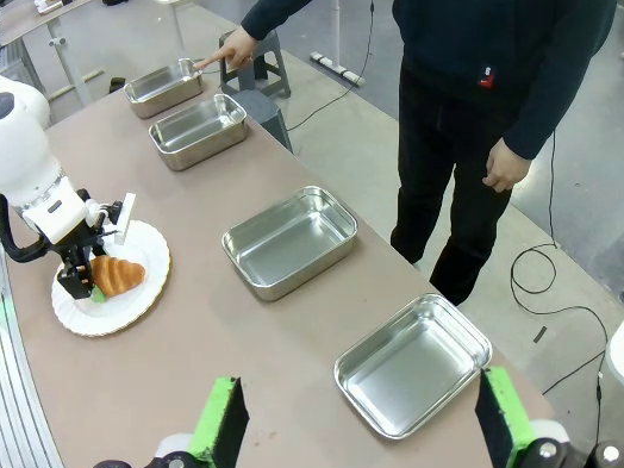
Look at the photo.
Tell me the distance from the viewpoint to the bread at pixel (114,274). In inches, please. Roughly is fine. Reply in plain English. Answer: The bread at pixel (114,274) appears at a camera distance of 24in.
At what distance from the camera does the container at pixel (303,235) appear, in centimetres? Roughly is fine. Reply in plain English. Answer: In camera coordinates, the container at pixel (303,235) has a depth of 69cm.
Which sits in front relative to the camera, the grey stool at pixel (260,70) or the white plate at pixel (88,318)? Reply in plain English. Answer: The grey stool at pixel (260,70) and the white plate at pixel (88,318) differ in depth, and the closer of them is the white plate.
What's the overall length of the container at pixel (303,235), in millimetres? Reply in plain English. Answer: The true length of the container at pixel (303,235), not its pixel size, is 189mm.
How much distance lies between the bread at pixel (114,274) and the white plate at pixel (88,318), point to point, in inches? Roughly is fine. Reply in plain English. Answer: In the real scene, the bread at pixel (114,274) and the white plate at pixel (88,318) are separated by 3in, point to point.
